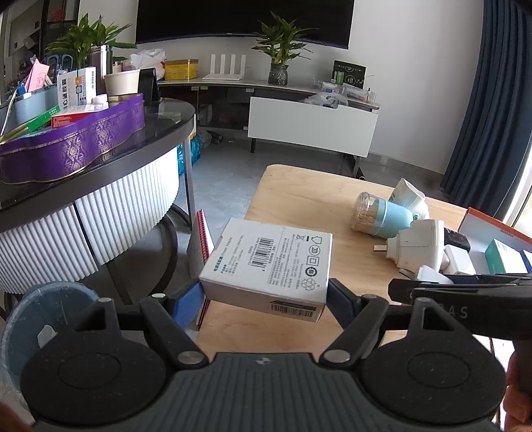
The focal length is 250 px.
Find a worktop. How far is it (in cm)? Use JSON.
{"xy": [299, 196], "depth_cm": 34.4}
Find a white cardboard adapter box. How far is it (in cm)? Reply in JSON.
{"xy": [271, 266], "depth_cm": 14.3}
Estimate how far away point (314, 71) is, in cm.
124.9
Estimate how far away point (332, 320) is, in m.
0.19
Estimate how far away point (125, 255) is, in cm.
69.0
